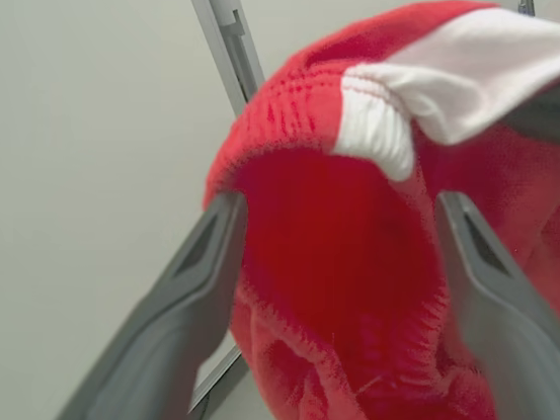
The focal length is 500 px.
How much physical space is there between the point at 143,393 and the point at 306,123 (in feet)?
0.17

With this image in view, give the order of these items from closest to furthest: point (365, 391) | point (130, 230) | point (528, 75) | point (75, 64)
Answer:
1. point (528, 75)
2. point (365, 391)
3. point (75, 64)
4. point (130, 230)

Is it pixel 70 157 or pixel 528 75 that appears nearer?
pixel 528 75

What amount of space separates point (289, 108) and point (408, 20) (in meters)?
0.03

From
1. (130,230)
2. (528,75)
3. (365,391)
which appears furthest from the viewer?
(130,230)

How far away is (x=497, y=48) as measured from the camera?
91 mm

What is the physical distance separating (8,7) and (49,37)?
42mm

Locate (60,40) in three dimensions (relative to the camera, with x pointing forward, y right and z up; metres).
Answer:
(0.510, -0.215, 0.168)

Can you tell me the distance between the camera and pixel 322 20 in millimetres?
768

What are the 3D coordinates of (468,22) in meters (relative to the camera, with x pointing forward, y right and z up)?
(0.092, 0.038, 0.038)

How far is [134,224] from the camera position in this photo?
1.985 ft

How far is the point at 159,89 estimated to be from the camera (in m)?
0.60

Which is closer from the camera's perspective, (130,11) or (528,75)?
(528,75)

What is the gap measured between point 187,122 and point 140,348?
22.86 inches

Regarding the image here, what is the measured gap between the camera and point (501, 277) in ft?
0.25

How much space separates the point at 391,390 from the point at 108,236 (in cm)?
49.7

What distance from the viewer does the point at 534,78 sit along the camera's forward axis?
0.09 m

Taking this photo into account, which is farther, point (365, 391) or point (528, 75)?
point (365, 391)

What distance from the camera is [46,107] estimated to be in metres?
0.51

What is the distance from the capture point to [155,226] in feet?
2.05

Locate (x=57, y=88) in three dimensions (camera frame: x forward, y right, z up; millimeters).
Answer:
(518, -219, 122)

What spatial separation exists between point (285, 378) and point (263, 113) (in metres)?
0.07

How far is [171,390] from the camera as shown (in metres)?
0.07
